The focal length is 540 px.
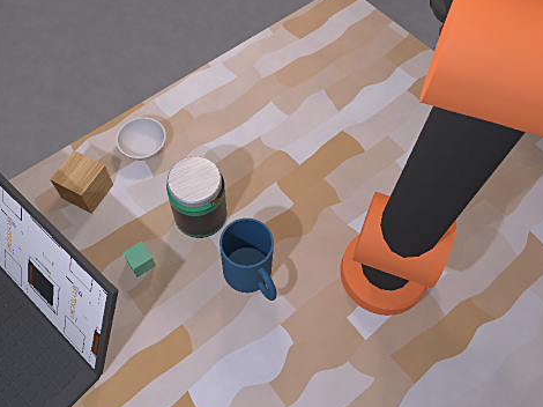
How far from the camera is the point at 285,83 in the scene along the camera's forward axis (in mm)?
988

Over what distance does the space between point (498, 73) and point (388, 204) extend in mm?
288

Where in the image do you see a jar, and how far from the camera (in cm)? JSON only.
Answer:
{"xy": [196, 197], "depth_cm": 73.9}

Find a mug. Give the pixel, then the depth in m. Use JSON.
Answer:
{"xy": [247, 250], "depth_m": 0.825}

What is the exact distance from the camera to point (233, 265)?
713 mm

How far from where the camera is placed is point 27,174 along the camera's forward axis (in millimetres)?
880

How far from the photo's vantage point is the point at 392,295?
76.8 centimetres

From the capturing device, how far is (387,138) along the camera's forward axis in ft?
3.07

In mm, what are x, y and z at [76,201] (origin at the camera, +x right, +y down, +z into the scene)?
(-307, -3, 834)

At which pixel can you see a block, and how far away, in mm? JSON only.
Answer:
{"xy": [82, 182], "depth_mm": 807}

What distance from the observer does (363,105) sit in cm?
96.8

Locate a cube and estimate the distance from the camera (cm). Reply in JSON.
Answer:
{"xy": [139, 259], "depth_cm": 78.1}

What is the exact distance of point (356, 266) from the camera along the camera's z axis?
0.79m

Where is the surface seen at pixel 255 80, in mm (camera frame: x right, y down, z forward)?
(-29, -228, 990)

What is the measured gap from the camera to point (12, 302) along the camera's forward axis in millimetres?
764
